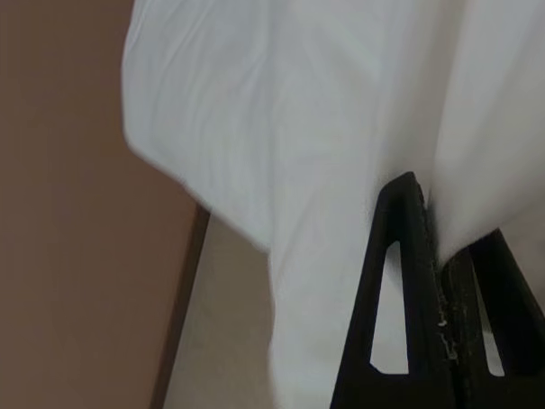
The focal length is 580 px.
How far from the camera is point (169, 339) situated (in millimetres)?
1845

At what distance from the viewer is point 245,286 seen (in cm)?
160.5

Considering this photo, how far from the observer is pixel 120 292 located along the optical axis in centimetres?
171.6

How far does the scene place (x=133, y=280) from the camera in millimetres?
1719

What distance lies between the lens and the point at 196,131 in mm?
579

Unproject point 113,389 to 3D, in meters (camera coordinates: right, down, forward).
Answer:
(-0.460, 0.553, 1.830)

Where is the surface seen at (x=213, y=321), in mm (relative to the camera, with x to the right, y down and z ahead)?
(-164, 340, 1742)

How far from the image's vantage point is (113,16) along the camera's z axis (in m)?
1.315

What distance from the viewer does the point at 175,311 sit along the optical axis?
1.827 metres

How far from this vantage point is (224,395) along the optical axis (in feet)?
5.492

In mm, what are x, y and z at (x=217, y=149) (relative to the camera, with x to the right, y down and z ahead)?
(-47, -49, 540)

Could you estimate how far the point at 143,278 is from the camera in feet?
5.687
